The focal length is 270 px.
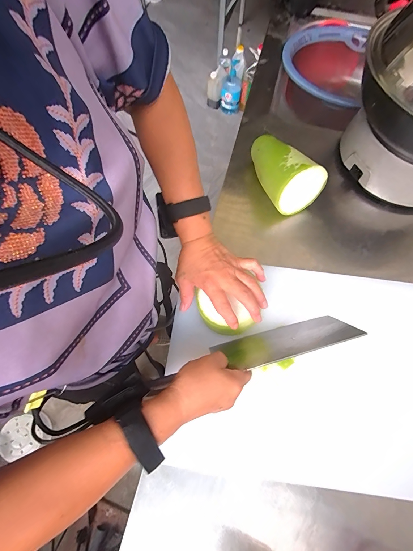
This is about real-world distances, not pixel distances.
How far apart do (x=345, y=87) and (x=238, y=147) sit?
0.528m

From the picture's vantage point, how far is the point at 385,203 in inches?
22.92

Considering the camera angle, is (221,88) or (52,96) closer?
(52,96)

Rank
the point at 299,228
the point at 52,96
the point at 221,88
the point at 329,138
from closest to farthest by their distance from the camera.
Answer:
the point at 52,96
the point at 299,228
the point at 329,138
the point at 221,88

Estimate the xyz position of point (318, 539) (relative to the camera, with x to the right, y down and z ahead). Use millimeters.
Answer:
(153, 362, 359)

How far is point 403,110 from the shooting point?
1.408 ft

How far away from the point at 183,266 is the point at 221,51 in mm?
1993

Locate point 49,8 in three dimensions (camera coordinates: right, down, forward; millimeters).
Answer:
(-104, -175, 188)

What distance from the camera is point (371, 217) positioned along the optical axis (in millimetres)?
587

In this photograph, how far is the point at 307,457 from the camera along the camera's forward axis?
390mm

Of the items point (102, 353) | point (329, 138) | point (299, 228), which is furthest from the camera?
point (329, 138)

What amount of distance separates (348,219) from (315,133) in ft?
0.736

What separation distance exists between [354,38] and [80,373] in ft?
3.722

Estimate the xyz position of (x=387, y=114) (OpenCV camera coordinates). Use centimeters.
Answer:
(29.4, -26.0, 45.4)

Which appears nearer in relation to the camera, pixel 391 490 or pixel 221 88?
pixel 391 490

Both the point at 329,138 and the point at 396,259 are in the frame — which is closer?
the point at 396,259

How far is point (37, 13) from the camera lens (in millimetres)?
180

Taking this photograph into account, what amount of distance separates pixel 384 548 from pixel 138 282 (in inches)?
19.46

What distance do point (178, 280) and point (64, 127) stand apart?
25.2 centimetres

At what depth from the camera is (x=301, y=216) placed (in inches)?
22.63

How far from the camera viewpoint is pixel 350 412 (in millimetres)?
418

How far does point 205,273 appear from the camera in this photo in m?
0.388

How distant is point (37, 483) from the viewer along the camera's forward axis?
20.8 centimetres
